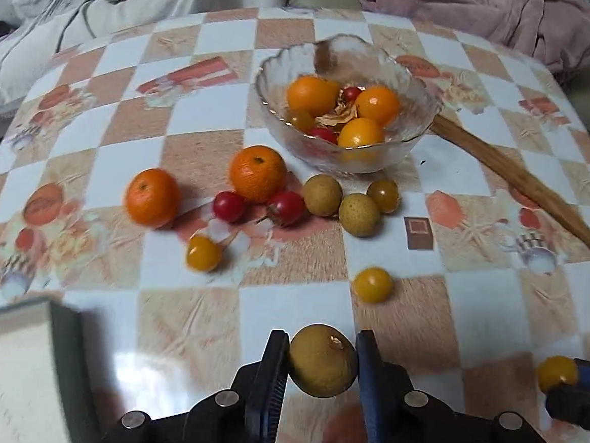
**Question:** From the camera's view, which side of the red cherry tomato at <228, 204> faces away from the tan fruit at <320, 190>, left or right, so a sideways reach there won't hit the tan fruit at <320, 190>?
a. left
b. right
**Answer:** a.

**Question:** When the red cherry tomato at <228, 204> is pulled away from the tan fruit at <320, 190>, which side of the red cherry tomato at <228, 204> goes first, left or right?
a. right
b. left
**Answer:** b.

